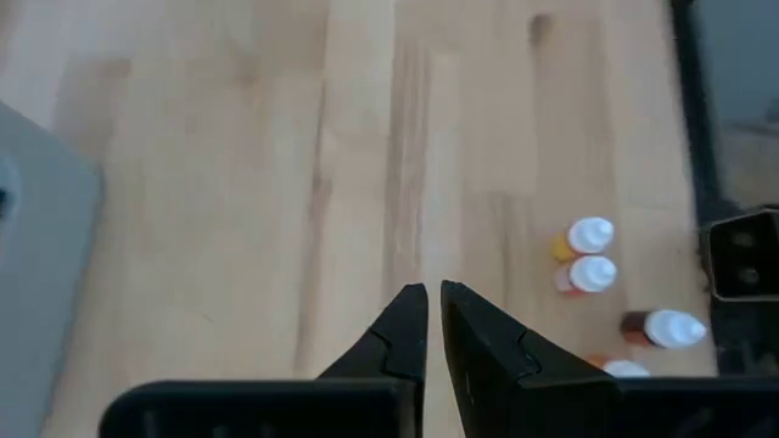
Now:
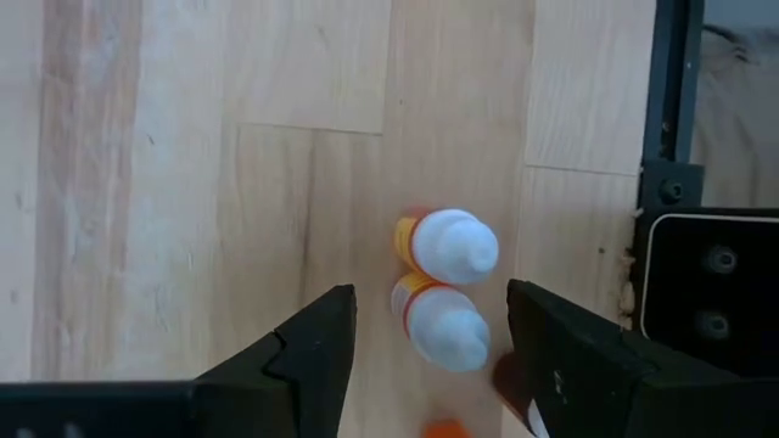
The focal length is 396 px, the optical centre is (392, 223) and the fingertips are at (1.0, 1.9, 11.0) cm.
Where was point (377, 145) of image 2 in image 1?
[537, 199]
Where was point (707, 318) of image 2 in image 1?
[747, 272]
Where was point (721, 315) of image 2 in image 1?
[754, 269]
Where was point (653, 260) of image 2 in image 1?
[711, 252]
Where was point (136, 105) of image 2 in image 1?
[424, 187]
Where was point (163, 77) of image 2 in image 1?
[435, 172]
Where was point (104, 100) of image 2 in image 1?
[411, 188]
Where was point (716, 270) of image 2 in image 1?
[744, 246]
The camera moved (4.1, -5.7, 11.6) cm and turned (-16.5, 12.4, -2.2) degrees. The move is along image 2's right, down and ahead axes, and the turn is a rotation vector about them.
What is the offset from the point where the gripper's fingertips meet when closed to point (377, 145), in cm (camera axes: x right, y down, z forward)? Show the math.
Match in image 1: (537, 199)
Lens distortion: small
Without the rotation = (537, 199) rotated by (16.5, -12.4, 2.2) degrees = (454, 88)
Parallax in x = 454 - 377 = 77 px
Pixels from centre = 454 - 392 = 62 px
Depth = (focal length * move right - pixels from centre * move ahead) / parallax = (396 * 4.1 - 62 * 11.6) / 77 = (1623.6 - 719.2) / 77 = 904.4 / 77 = 11.7 cm
Right of the camera = (x - centre x) * depth / focal length = (377 - 392) * 11.7 / 396 = -0.4 cm
Down from the camera = (y - centre y) * depth / focal length = (145 - 223) * 11.7 / 396 = -2.3 cm
Offset = (right, down, depth) - fingertips = (-0.4, -2.3, 11.7) - (1.0, 1.9, 11.0) = (-1.4, -4.2, 0.7) cm
Is that point where the fingertips would close? no
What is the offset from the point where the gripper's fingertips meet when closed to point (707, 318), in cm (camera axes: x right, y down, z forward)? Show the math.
Match in image 1: (747, 272)
Lens distortion: small
Without the rotation = (747, 272) rotated by (16.5, -12.4, 2.2) degrees = (616, 168)
Parallax in y = 168 - 318 = -150 px
Pixels from centre = 168 - 223 = -55 px
Depth = (focal length * move down - pixels from centre * move ahead) / parallax = (396 * (-5.7) - (-55) * 11.6) / (-150) = (-2257.2 - (-638)) / (-150) = -1619.2 / (-150) = 10.8 cm
Right of the camera = (x - centre x) * depth / focal length = (707 - 392) * 10.8 / 396 = 8.6 cm
Down from the camera = (y - centre y) * depth / focal length = (318 - 223) * 10.8 / 396 = 2.6 cm
Offset = (right, down, depth) - fingertips = (8.6, 2.6, 10.8) - (1.0, 1.9, 11.0) = (7.6, 0.7, -0.2) cm
Is that point where the fingertips would close? no
